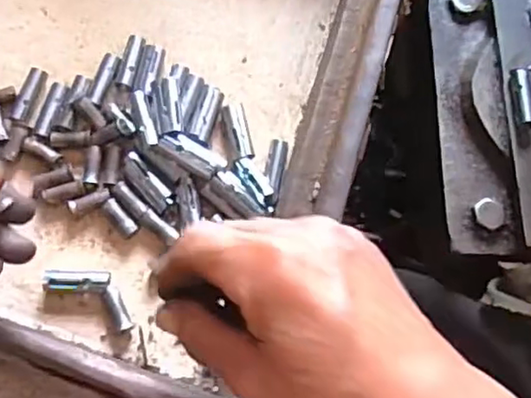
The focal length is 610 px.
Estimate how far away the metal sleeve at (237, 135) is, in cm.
38.9
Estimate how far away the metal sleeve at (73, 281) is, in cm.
35.5
